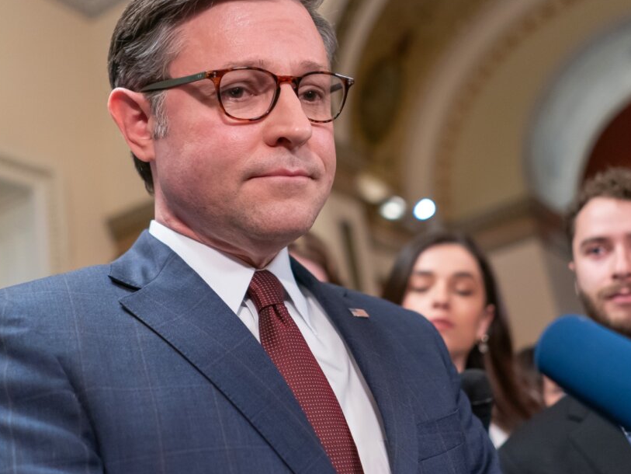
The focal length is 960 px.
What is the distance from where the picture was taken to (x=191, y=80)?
4.78 ft

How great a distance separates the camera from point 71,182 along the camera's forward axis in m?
6.58

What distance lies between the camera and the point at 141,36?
157 centimetres

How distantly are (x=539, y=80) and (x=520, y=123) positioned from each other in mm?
439

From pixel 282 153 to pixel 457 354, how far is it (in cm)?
205

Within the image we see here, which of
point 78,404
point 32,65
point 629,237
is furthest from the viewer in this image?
point 32,65

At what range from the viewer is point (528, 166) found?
9302 mm

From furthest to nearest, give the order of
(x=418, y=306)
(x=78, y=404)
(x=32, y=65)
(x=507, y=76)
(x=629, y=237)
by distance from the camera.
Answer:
1. (x=507, y=76)
2. (x=32, y=65)
3. (x=418, y=306)
4. (x=629, y=237)
5. (x=78, y=404)

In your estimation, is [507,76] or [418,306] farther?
[507,76]

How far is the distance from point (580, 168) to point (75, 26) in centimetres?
554

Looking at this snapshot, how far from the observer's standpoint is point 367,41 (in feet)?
25.0

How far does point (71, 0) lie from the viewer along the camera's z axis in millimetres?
6656

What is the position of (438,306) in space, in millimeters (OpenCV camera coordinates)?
(421, 239, 3321)

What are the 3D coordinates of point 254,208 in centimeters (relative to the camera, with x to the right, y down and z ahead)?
(-9, -4, 140)

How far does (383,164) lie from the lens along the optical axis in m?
8.56

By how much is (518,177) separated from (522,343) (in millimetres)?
1638

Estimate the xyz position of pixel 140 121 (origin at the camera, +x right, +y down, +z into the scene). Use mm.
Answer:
(-292, -192, 1579)

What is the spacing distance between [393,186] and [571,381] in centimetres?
771

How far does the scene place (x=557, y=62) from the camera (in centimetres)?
893

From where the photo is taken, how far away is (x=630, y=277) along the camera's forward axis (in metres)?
2.68

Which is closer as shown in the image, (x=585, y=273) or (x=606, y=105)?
(x=585, y=273)

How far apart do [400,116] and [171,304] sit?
7549mm

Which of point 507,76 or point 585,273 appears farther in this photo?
point 507,76
